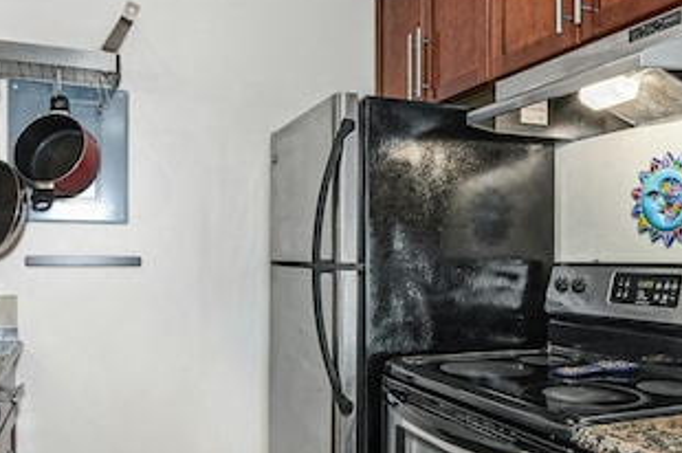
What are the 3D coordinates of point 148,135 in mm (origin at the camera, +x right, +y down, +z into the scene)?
(-716, -334, 2594)

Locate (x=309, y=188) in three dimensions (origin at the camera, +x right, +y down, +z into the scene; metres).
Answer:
(-0.10, -0.12, 2.24)

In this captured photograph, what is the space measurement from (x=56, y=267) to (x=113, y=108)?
611 millimetres

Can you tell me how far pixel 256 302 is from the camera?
8.86 ft

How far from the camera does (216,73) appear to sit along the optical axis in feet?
8.87

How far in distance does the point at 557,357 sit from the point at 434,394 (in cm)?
55

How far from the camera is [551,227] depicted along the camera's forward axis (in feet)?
7.51

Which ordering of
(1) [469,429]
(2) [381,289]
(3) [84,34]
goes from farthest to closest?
(3) [84,34]
(2) [381,289]
(1) [469,429]

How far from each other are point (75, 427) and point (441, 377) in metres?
1.46

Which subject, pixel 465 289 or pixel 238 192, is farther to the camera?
pixel 238 192

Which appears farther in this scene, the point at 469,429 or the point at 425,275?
the point at 425,275

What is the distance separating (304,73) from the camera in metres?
2.83

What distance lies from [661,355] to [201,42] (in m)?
1.96

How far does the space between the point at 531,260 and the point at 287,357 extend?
0.91 meters

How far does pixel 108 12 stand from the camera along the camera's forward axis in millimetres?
2578

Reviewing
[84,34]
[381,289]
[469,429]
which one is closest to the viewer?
[469,429]

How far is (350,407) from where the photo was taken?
197cm

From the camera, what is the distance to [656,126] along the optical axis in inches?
76.9

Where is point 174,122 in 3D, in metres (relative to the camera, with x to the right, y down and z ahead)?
(-0.63, -0.39, 2.63)

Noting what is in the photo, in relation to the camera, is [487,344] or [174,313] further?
[174,313]

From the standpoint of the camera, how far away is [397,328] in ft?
6.62

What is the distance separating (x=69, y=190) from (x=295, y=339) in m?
0.94

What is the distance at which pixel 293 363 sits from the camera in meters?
2.35
